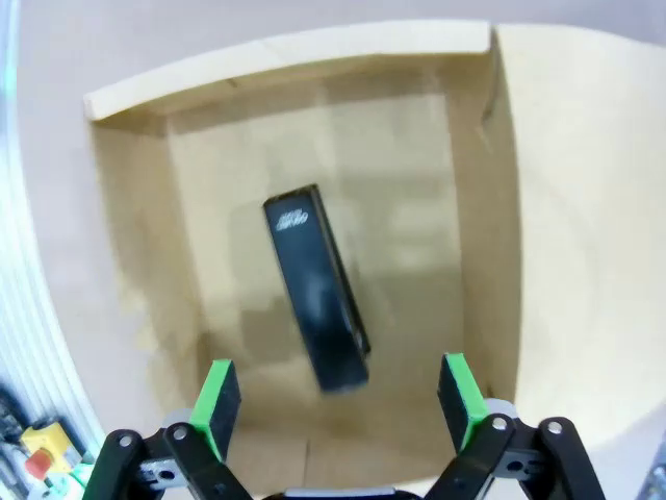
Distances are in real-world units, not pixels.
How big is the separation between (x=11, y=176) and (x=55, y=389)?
0.309 meters

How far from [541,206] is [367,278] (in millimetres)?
124

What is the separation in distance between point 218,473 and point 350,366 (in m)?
0.124

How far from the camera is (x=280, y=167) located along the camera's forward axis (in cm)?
22.5

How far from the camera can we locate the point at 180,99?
16.1 cm

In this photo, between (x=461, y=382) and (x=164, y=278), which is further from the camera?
(x=164, y=278)

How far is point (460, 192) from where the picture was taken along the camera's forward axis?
219mm

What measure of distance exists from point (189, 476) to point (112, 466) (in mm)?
22

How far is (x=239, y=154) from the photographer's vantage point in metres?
0.223

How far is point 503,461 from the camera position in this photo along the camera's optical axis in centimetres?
8.5

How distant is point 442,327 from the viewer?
250 millimetres

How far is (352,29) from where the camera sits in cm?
12.8

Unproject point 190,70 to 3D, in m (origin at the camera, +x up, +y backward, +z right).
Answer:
(0.075, -0.131, -0.057)

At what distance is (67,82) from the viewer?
208 millimetres

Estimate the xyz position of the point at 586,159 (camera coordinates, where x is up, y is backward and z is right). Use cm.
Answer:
(4.4, -13.8, 11.3)

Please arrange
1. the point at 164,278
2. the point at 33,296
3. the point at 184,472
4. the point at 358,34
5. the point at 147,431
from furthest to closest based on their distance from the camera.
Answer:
the point at 33,296 > the point at 147,431 > the point at 164,278 > the point at 358,34 > the point at 184,472

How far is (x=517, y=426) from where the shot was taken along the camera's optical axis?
0.092 metres

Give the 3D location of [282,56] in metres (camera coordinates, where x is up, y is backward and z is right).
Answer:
(0.077, -0.130, -0.020)

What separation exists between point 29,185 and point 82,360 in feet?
0.496

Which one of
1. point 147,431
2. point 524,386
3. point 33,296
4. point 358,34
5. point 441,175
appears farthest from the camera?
point 33,296

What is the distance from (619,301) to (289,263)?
17.9 cm

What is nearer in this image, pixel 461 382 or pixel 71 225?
pixel 461 382

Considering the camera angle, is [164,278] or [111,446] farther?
[164,278]
